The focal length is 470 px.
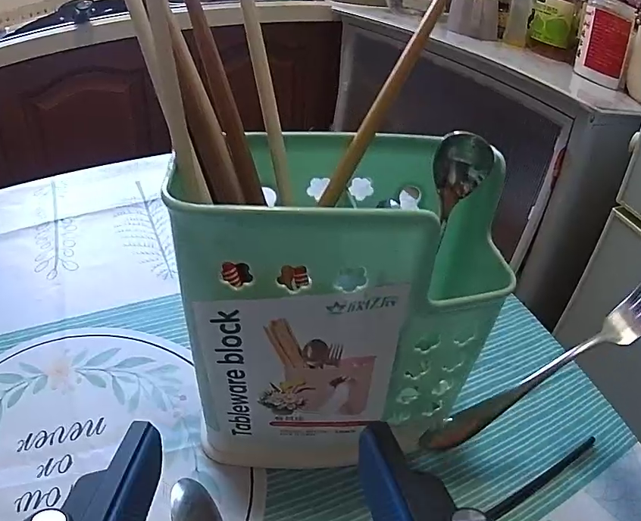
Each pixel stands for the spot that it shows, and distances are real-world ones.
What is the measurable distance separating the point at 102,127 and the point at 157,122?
114 mm

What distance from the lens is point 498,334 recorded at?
0.301 metres

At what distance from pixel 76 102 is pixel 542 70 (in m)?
0.804

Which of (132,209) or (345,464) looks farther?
(132,209)

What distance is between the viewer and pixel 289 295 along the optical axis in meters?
0.143

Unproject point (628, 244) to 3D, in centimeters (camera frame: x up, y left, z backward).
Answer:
(3.0, -38.9, -49.2)

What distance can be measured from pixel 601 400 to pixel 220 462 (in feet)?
0.796

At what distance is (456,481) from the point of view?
211 millimetres

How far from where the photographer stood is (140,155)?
0.894m

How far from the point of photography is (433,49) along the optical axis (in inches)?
26.97

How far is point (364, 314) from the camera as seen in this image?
0.151m

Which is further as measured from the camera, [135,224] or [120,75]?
[120,75]

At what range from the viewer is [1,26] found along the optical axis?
0.926 meters

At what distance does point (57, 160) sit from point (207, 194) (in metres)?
0.836

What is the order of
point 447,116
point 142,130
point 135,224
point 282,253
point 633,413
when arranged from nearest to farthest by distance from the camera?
point 282,253 < point 135,224 < point 633,413 < point 447,116 < point 142,130

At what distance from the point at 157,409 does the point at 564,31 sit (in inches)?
33.47

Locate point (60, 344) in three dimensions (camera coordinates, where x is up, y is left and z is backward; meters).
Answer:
(-0.051, 0.163, -0.256)

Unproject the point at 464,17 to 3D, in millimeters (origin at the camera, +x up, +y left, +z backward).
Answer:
(435, -266, -723)

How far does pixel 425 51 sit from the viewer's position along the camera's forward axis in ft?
2.319

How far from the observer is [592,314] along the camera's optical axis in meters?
0.562

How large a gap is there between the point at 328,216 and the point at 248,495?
0.145m

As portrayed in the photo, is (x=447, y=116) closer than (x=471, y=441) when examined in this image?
No

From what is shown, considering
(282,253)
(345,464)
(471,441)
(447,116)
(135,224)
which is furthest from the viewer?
(447,116)
